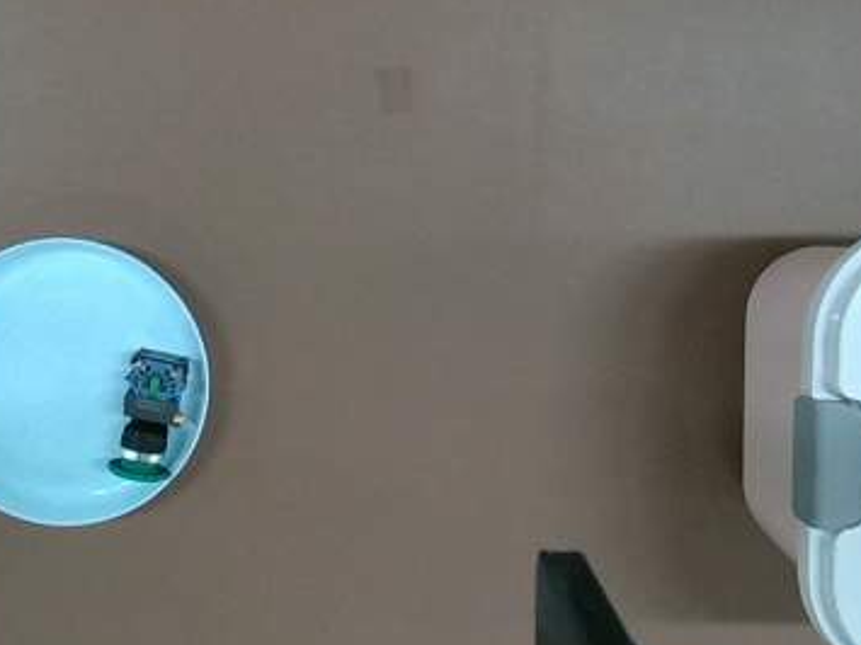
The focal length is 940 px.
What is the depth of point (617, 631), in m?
0.123
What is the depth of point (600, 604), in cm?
13.0
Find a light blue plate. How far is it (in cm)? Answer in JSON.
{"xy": [32, 340], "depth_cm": 60.6}
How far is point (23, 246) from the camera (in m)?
0.588
